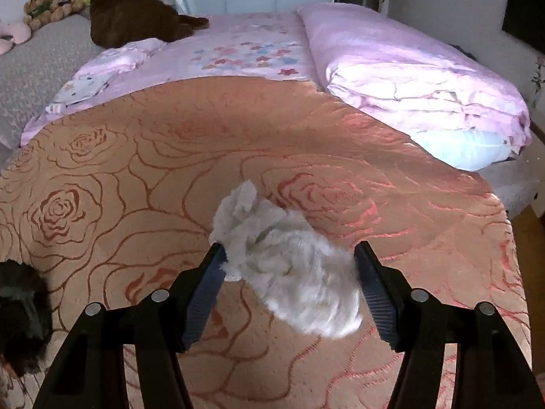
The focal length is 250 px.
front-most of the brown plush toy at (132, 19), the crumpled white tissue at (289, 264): crumpled white tissue
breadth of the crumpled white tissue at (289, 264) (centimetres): 3.9
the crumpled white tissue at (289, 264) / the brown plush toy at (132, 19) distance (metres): 1.517
